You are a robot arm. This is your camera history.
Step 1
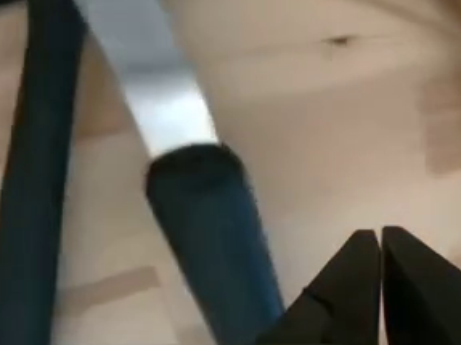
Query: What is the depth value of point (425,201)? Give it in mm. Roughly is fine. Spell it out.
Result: one hundred eighty-one millimetres
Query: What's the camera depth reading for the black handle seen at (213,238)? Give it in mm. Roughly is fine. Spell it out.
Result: one hundred fifty-three millimetres
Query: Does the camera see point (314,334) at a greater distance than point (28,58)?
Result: no
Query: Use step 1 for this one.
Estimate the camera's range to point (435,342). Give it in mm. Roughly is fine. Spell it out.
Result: sixty-four millimetres
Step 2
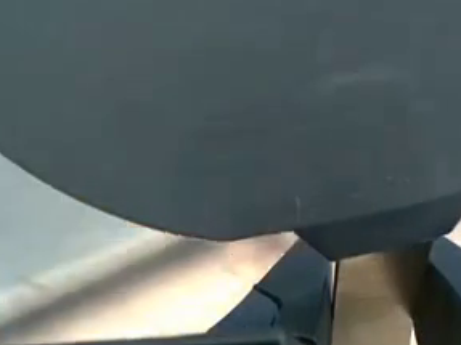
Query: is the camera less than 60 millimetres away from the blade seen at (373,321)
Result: no
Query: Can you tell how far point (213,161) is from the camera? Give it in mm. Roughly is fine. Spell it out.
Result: sixty-seven millimetres
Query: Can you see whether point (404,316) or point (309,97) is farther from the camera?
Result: point (404,316)
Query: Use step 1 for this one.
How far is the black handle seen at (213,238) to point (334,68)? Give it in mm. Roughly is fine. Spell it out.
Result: sixty-five millimetres
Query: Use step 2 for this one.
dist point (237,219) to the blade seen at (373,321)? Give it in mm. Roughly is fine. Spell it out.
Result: thirty-seven millimetres
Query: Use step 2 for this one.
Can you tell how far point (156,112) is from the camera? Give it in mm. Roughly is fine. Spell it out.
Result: sixty-five millimetres
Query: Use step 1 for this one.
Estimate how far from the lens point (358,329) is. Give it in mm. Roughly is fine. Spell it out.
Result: sixty-three millimetres
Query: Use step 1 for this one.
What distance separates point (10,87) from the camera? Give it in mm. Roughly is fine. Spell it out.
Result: one hundred fifty-four millimetres
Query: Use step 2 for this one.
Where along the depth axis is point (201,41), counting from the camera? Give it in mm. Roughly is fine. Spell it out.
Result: sixty-two millimetres
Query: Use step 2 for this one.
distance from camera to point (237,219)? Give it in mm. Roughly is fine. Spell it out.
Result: sixty-nine millimetres
